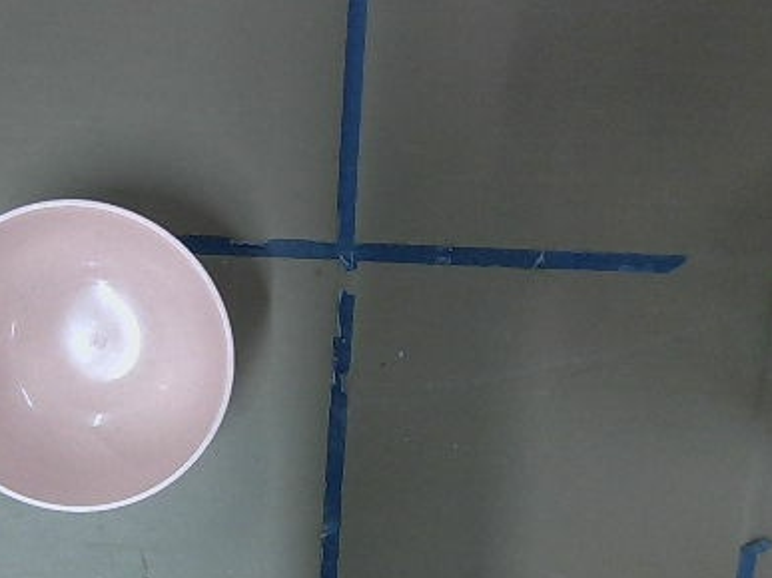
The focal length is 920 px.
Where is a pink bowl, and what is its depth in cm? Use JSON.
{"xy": [76, 341], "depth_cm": 49.6}
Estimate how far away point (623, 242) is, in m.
0.500
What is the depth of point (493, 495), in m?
0.521
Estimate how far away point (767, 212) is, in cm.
49.9
